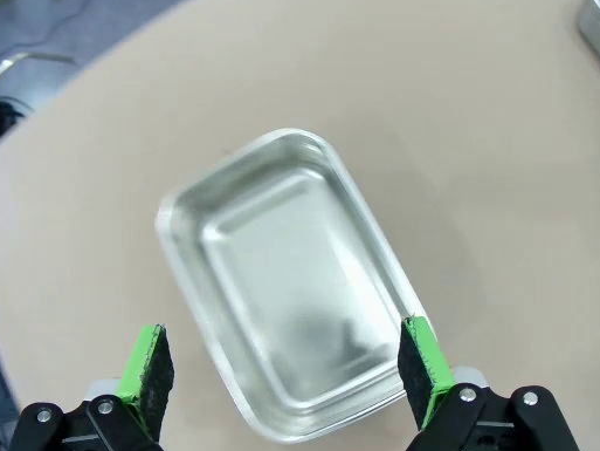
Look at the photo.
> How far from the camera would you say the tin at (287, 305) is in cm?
approx. 31.6 centimetres
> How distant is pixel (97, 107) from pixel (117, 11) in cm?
approx. 137.4 centimetres
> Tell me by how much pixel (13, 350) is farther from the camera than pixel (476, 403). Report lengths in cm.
approx. 25.7 centimetres
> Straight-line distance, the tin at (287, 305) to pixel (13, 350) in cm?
approx. 29.1 centimetres
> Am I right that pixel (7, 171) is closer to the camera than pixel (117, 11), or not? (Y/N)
Y
